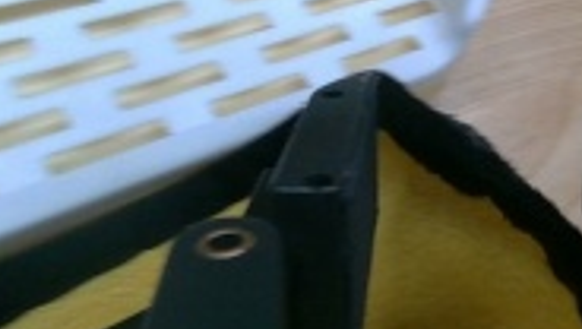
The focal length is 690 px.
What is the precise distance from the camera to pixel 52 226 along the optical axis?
0.131 meters

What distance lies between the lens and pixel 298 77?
15.3cm

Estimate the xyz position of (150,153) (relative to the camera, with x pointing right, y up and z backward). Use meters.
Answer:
(-0.026, 0.002, -0.137)

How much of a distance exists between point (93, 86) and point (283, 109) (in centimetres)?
3.7

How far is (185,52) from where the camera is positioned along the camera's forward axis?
0.496 feet

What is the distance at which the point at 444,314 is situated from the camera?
0.135 m

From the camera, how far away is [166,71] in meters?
0.148

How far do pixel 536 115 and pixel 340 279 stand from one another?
0.388 feet

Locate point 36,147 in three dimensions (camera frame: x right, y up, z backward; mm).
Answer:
(-45, 4, -136)

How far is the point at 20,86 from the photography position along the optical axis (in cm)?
14.1

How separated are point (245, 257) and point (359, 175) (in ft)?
0.058

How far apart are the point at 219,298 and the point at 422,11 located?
0.402 feet

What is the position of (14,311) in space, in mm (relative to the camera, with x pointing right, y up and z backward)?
(-38, -20, -107)

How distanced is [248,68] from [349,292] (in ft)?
0.279

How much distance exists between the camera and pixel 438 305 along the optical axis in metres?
0.135

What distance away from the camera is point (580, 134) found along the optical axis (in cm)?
17.4

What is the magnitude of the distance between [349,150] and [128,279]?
0.050 meters

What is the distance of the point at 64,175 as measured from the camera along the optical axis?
5.19 inches
